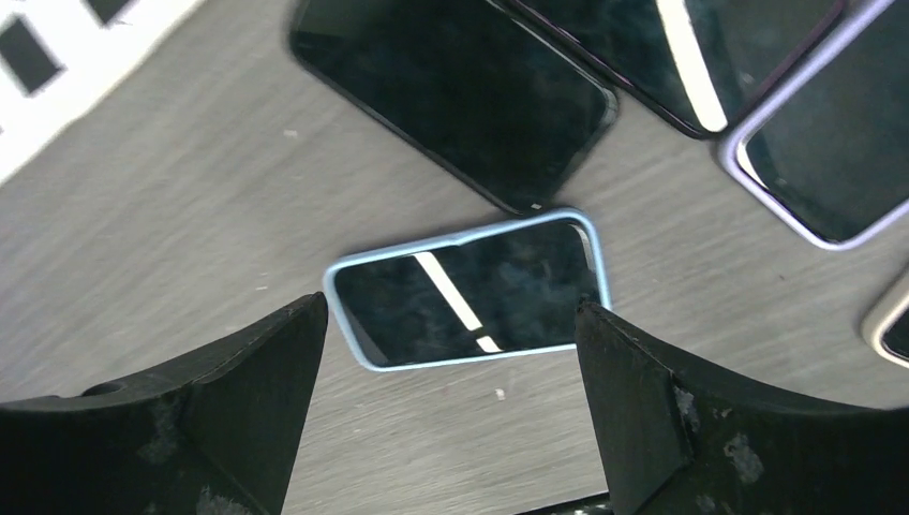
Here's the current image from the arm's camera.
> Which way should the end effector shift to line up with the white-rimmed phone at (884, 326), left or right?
right
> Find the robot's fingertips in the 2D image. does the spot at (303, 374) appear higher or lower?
The spot at (303, 374) is lower in the 2D image.
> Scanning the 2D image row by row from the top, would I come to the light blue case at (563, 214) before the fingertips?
Yes.
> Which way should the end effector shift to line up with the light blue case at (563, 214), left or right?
right
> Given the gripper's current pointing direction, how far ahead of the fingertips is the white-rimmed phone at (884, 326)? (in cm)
About 3.3 centimeters along the axis.
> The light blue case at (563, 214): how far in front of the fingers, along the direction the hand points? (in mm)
80 millimeters along the approach axis.
